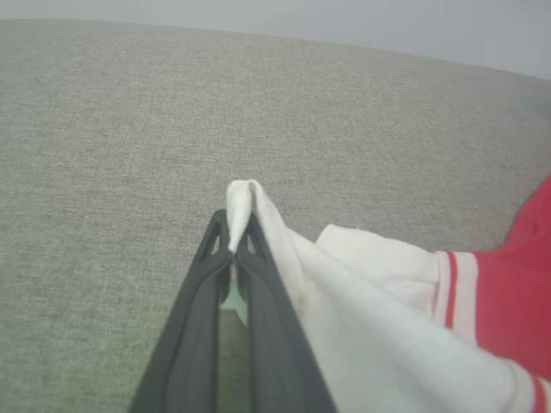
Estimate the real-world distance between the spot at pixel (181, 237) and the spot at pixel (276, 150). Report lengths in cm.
~8.1 cm
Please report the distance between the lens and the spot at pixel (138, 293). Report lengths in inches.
~4.3 in
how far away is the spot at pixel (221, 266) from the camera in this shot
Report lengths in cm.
~7.5 cm
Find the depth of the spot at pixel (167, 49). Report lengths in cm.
~24.9 cm
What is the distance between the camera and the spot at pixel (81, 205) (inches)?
~5.0 in
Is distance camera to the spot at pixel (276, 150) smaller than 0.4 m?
yes
